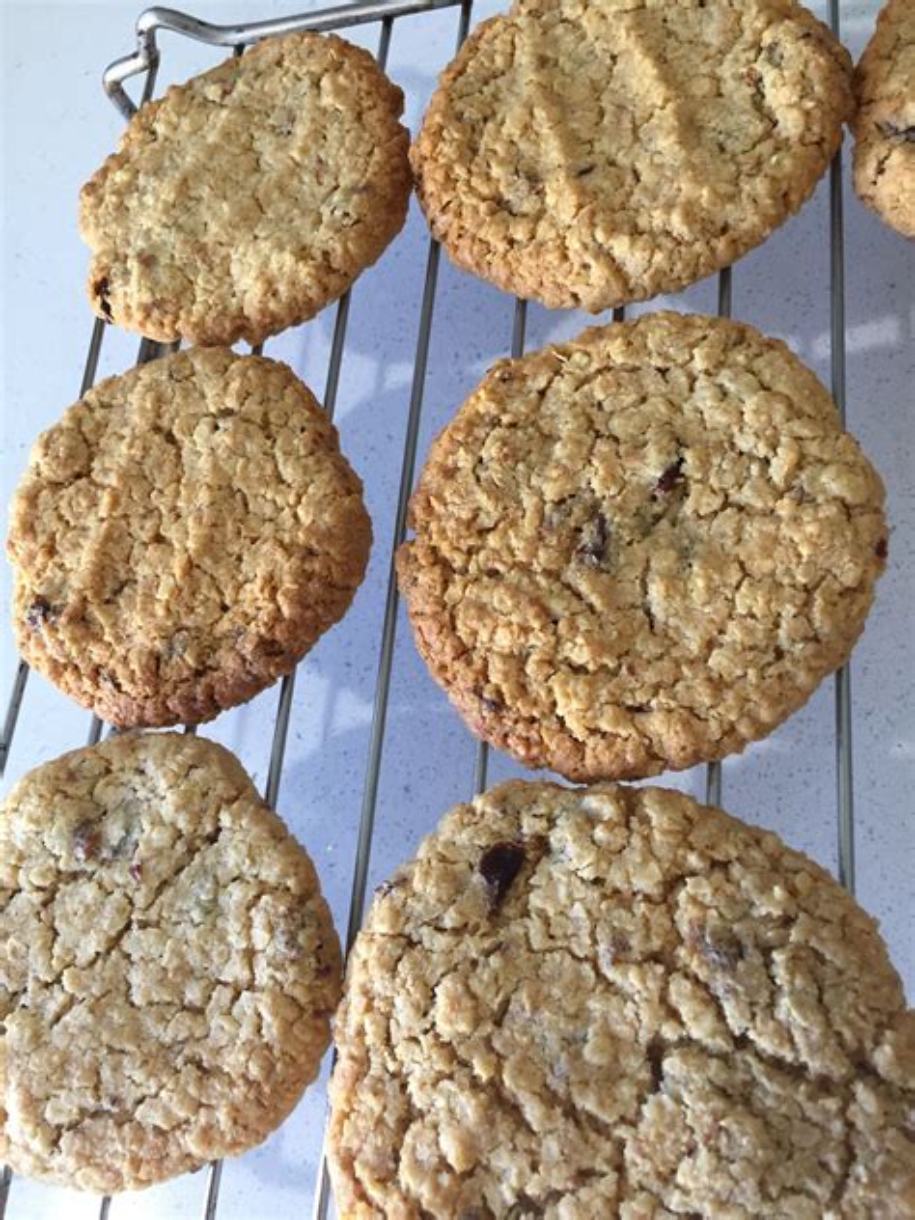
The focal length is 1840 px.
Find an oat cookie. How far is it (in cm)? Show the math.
Location: (639, 549)
Opposite edges: (439, 680), (836, 417)
Span in pixels = √((836 − 439)² + (680 − 417)²) = 476 px
Physical span ≈ 8.6 cm
Distance = focal length × physical span / span in pixels = 1840 × 8.6 / 476 = 33.2 cm
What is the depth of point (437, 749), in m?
0.395
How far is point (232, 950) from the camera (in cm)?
33.1
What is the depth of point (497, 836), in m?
0.323
